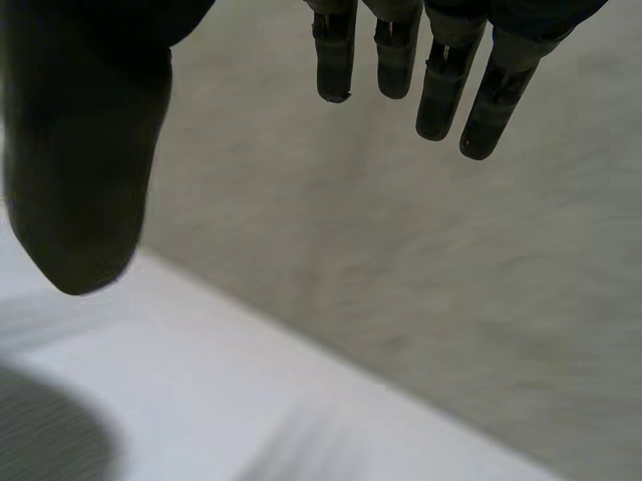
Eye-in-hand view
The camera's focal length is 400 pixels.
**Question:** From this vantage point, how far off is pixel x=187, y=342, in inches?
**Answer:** 22.0 inches

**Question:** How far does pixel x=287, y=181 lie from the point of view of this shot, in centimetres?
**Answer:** 69.3 centimetres

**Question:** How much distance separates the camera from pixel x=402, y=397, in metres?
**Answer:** 0.639 metres

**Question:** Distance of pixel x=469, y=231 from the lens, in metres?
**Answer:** 0.606 metres

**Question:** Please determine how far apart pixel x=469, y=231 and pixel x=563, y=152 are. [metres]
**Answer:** 0.169 metres

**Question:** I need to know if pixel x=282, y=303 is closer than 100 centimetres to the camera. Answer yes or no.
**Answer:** yes

